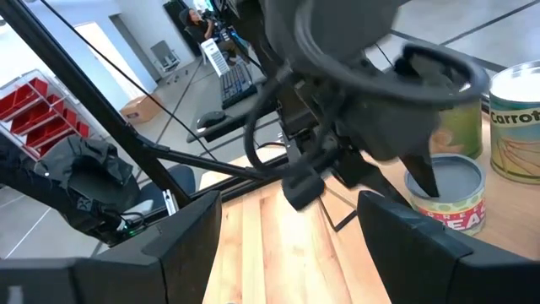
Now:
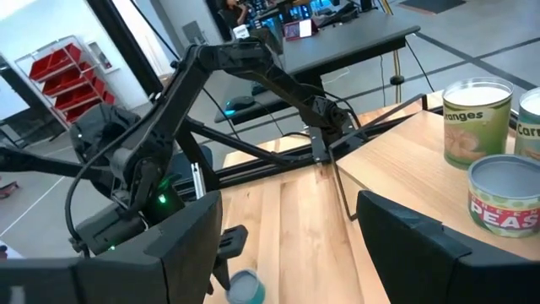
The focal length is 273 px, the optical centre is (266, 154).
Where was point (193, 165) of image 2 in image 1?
[165, 193]
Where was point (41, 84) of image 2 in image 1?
[8, 123]
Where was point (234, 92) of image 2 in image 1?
[204, 108]
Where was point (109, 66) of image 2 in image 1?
hidden
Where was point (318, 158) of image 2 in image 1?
[295, 167]
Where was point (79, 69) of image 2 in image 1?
[48, 103]
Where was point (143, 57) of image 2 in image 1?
[90, 85]
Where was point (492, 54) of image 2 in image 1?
[454, 39]
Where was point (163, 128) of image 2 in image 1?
moved
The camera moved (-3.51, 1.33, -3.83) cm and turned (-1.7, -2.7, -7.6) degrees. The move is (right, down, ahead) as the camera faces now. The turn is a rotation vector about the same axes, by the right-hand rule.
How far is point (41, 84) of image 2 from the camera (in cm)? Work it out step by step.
Match in image 1: (8, 123)
Lens distortion: small
Without the rotation = (8, 123) rotated by (1.7, 2.7, 7.6) degrees = (37, 84)
Shift in x = 37 - 41 = -4 px, too small to triangulate
Depth by eye: about 442.3 cm
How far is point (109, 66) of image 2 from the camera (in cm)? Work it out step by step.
Match in image 1: hidden, so can't triangulate
Depth by eye: about 464.0 cm
